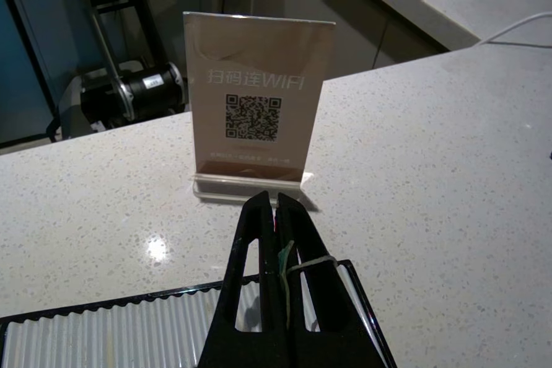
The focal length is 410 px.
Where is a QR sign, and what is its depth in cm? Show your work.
Position in the image: (253, 110)
Endpoints: (225, 115), (278, 119)
Size in pixels = sqrt((278 - 225)^2 + (119 - 115)^2) = 53 px
Physical size: about 4.3 cm
Distance = focal length * physical size / size in pixels = 410 * 4.3 / 53 = 33.3 cm
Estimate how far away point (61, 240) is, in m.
0.34
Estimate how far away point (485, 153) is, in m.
0.42
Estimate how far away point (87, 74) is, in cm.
154.7
